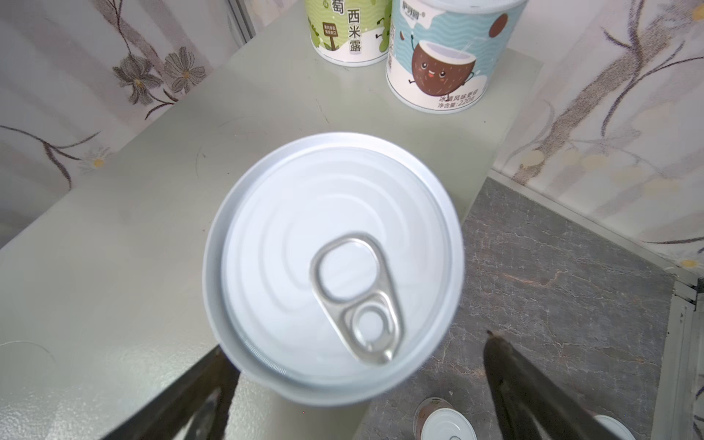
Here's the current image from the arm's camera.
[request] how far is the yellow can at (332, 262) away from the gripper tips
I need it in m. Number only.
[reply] 0.040
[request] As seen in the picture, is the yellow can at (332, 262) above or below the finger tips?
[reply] above
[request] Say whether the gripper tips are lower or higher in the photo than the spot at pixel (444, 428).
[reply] higher
